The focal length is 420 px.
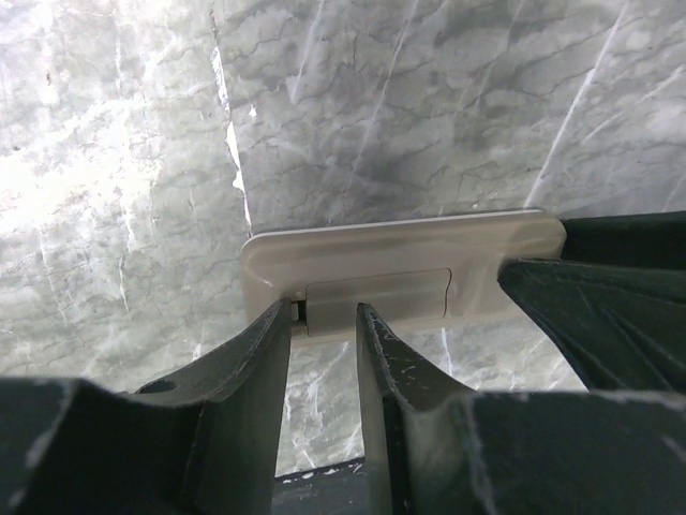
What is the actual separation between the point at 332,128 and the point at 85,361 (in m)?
0.136

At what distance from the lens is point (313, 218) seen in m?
0.161

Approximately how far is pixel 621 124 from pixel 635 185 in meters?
0.032

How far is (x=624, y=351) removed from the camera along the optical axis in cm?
12.9

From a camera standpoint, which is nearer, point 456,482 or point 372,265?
point 456,482

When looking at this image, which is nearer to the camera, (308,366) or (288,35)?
(288,35)

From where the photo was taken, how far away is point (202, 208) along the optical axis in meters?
0.150

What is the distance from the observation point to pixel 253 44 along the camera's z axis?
0.422 feet

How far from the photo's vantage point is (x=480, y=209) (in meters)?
0.176

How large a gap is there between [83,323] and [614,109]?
0.227 meters

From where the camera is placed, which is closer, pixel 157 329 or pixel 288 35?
pixel 288 35

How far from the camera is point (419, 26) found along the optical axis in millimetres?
136

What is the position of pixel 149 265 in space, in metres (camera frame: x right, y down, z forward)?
(-0.072, 0.002, 0.156)

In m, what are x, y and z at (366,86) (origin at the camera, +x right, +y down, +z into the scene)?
(0.008, -0.059, 0.142)

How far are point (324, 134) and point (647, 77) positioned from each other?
0.131 m

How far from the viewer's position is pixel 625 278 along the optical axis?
0.417 ft

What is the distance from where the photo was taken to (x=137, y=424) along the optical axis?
0.141ft
